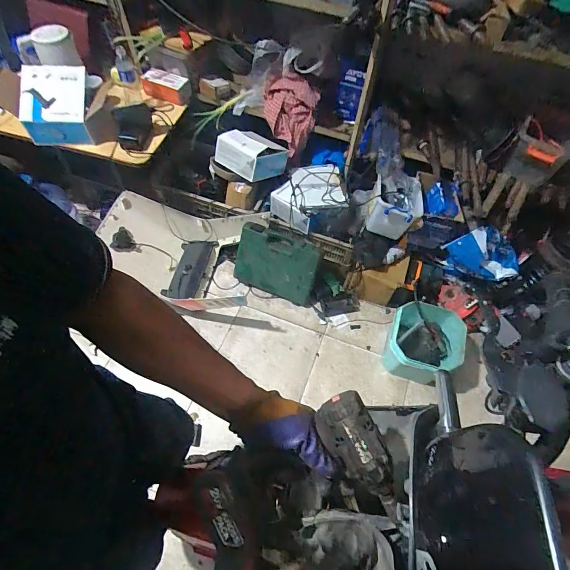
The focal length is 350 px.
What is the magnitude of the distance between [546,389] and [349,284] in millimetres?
1249

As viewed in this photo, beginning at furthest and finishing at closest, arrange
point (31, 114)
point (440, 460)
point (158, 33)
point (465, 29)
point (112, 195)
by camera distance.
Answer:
point (112, 195)
point (158, 33)
point (31, 114)
point (465, 29)
point (440, 460)

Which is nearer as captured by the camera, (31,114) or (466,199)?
(31,114)

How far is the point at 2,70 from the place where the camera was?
52.25 inches

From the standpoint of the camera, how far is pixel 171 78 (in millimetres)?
1428

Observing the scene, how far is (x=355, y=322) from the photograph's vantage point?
1598mm

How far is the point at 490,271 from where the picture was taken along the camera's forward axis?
58.91 inches

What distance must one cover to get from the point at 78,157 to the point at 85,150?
0.836 ft

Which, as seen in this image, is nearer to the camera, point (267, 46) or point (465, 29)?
point (465, 29)

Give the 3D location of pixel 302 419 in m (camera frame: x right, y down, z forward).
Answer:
(0.022, 0.168, 0.431)

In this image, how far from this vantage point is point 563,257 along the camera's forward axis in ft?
4.743

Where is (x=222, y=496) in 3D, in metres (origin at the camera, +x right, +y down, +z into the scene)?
(-0.076, 0.257, 0.416)

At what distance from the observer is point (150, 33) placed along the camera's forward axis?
54.37 inches

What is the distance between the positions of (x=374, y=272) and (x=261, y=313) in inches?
21.10

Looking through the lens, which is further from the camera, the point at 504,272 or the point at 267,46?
the point at 504,272

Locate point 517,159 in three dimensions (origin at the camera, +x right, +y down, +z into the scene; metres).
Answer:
(0.846, -0.456, 1.280)

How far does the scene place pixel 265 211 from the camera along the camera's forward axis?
5.019ft

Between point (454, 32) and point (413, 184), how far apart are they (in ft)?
1.706

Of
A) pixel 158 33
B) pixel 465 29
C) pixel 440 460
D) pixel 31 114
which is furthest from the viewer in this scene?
pixel 158 33

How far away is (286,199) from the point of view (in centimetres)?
147.5

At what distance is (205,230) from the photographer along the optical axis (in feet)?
5.454

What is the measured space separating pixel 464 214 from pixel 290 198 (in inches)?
29.84

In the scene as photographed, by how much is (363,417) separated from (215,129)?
4.700 ft
